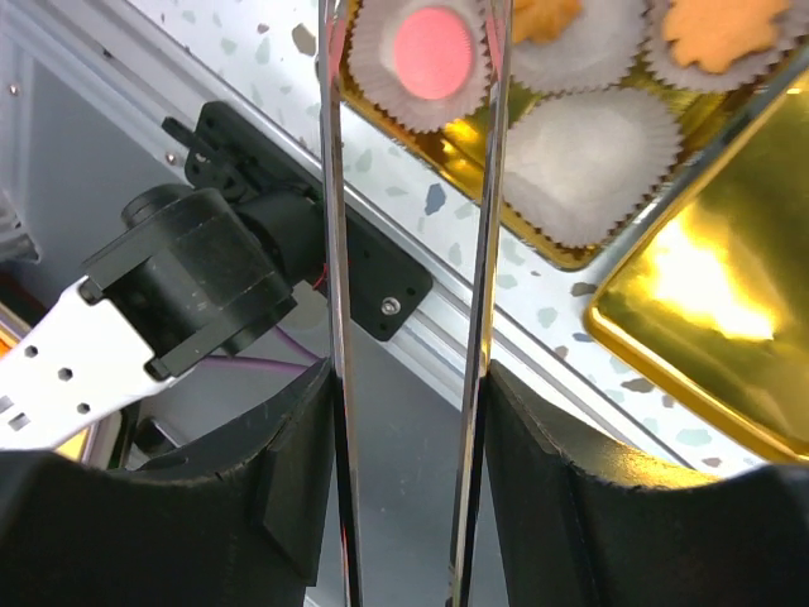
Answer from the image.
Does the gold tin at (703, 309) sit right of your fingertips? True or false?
True.
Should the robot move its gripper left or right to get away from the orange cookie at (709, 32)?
left
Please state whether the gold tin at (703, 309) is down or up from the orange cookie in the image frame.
down
